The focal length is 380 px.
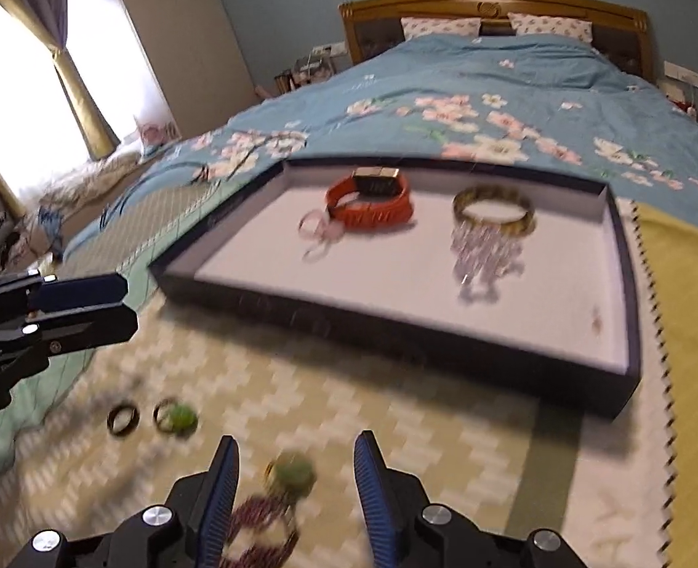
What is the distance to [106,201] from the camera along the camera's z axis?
185.9 cm

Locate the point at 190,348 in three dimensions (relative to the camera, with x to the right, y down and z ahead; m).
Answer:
(-0.097, 0.038, 0.216)

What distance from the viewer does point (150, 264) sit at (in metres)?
0.249

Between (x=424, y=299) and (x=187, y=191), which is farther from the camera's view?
(x=187, y=191)

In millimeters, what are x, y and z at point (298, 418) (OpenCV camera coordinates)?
(-22, 61, 164)

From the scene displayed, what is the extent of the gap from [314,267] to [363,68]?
1634mm

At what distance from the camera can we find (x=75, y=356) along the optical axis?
0.233 metres

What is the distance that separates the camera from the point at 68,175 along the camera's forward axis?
6.229 feet

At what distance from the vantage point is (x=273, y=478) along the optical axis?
0.141 m

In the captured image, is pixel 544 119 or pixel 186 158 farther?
pixel 186 158

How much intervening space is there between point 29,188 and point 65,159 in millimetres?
322

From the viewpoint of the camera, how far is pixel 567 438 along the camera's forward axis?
131 mm

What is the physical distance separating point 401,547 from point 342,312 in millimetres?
117

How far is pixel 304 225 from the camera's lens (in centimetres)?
30.4

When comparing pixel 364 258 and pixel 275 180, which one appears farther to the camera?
pixel 275 180

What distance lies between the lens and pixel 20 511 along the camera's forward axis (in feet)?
0.423

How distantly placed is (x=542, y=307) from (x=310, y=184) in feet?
0.815

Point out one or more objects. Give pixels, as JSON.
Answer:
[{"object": "dark-rimmed white tray", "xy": [625, 270]}, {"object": "orange watch", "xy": [369, 200]}, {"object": "dark red bead bracelet", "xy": [258, 542]}, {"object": "small pink ring", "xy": [317, 230]}, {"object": "tortoiseshell bangle", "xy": [493, 210]}, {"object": "clear bead bracelet", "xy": [480, 255]}]
